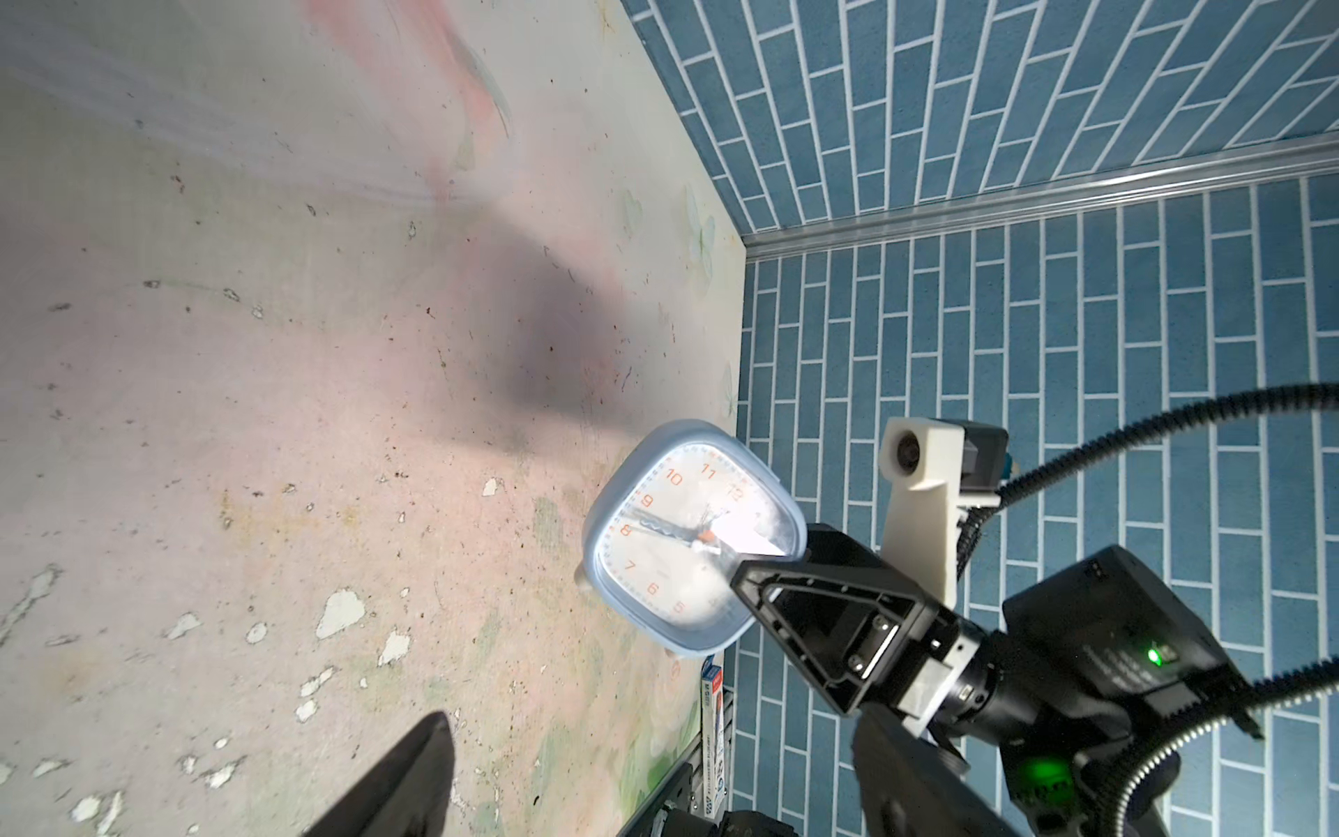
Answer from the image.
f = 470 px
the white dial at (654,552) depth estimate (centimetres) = 22.1
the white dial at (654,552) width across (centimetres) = 7.7
